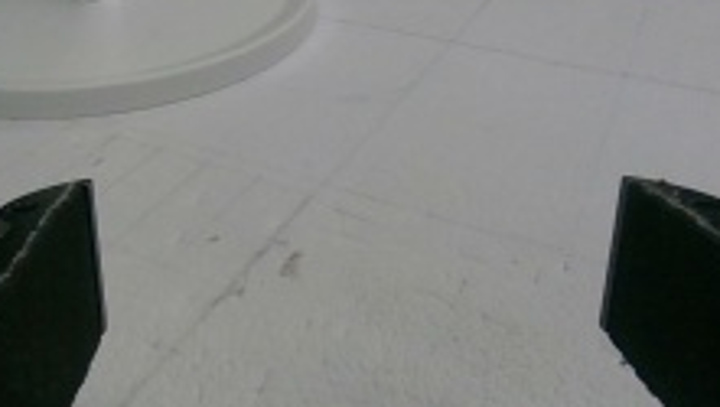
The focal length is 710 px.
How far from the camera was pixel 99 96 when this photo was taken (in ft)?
0.832

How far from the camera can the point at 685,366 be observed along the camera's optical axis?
90 mm

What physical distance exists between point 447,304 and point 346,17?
0.640 ft

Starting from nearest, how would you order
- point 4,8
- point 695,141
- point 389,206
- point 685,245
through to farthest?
point 685,245
point 389,206
point 695,141
point 4,8

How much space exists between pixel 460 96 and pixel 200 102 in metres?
0.100

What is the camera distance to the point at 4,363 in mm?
68

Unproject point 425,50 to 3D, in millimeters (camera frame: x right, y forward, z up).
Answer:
(28, 314, 67)

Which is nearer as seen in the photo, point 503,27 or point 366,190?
point 366,190

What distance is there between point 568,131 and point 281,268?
0.407 ft

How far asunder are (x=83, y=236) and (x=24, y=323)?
0.069 feet

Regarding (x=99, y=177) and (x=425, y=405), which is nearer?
(x=425, y=405)

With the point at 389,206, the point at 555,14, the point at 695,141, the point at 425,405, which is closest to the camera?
the point at 425,405

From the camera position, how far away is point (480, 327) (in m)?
0.181

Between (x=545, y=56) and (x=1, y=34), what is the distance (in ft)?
0.764

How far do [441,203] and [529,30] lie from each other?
0.484 ft

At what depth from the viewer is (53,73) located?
25.9 cm

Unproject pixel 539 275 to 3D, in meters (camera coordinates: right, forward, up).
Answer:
(0.048, 0.198, -0.019)

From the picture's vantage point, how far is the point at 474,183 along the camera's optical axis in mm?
232

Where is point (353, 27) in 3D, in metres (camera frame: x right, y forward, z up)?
(-0.004, 0.332, 0.082)

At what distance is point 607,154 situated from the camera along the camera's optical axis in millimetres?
250

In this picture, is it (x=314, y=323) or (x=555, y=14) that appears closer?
(x=314, y=323)

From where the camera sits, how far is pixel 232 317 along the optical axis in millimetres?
178

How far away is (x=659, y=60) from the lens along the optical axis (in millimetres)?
313
